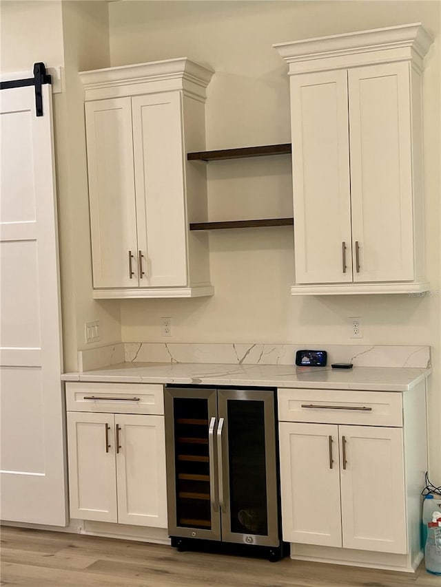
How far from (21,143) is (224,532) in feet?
7.63

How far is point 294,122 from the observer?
3693mm

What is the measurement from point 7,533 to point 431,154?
306 centimetres

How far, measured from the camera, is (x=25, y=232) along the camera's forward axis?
412cm

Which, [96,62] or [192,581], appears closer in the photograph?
[192,581]

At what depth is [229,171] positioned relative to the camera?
4215 millimetres

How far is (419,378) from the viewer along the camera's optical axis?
3572mm

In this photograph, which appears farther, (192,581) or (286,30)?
(286,30)

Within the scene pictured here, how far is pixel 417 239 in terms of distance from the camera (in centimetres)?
359

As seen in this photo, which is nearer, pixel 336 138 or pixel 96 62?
pixel 336 138

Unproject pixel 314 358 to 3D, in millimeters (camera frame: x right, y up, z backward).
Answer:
(500, -344, -3975)

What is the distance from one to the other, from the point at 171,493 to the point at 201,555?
0.34m

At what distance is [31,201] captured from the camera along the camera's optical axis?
13.5 ft

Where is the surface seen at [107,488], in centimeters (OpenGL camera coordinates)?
(-60, -103, -394)

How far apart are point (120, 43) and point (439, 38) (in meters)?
1.85

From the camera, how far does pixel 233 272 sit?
13.9 feet

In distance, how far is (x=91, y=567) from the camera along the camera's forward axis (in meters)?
3.66

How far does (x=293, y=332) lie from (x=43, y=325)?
137 centimetres

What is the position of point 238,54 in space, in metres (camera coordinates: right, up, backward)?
(0.10, 1.33, -4.16)

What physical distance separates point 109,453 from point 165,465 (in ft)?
1.08

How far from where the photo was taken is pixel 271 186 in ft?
13.5
